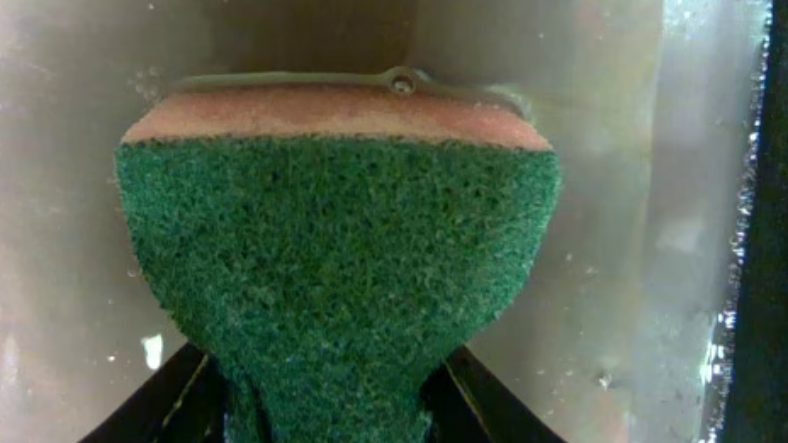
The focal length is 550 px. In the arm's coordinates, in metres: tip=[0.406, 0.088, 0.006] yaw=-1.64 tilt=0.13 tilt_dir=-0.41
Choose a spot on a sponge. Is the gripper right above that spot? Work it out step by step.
Sponge: at (337, 206)
Spot straight below the gripper: (321, 354)
Gap right in the image ≈ 0.002 m
Gap up in the image ≈ 0.035 m
Image right, in the arm's axes = (cos(yaw), sin(yaw)) = (cos(-1.64), sin(-1.64)) = (-0.069, -0.998)
Image up, in the arm's axes = (-sin(yaw), cos(yaw)) = (0.998, -0.069)
Move = gap right × image right + gap up × image up = 0.002 × (-0.069, -0.998) + 0.035 × (0.998, -0.069) = (0.035, -0.004) m
Target = tip + move = (0.406, 0.088) + (0.035, -0.004) = (0.441, 0.084) m
Distance to move = √(0.035² + (-0.004)²) = 0.035 m
Lined up (within 0.02 m)? 0.035 ≥ 0.02, so no
